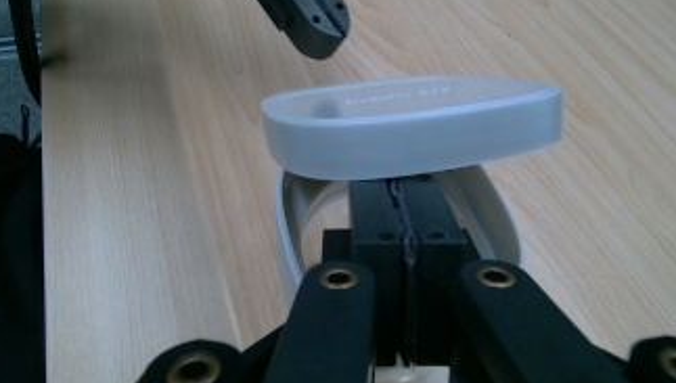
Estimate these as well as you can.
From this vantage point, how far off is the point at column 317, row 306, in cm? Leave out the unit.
6.6
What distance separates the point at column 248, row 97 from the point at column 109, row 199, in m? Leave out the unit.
0.109
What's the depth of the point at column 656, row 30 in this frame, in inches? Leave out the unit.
16.0
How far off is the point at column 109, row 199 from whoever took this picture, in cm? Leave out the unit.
25.6
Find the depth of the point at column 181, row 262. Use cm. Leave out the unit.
24.1
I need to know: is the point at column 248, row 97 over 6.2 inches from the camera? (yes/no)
Yes
